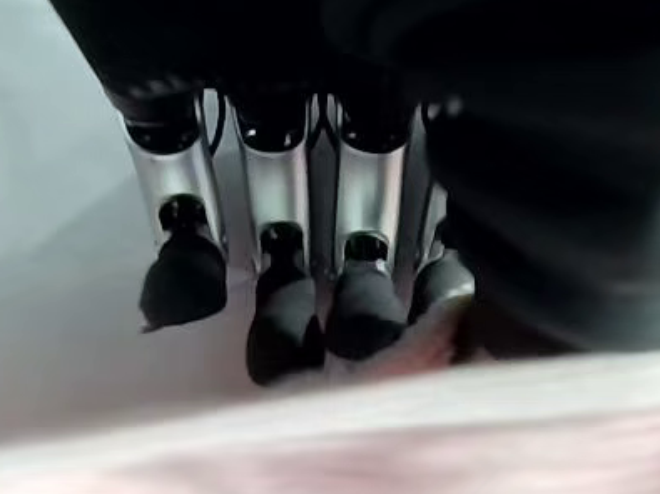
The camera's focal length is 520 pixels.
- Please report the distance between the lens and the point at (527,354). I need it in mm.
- 105 millimeters.
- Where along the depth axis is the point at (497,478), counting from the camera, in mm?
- 111 millimeters.
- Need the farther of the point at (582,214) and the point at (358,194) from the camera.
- The point at (358,194).
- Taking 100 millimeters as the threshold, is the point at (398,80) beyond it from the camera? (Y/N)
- N.
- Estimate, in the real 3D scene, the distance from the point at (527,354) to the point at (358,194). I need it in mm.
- 53 millimeters.
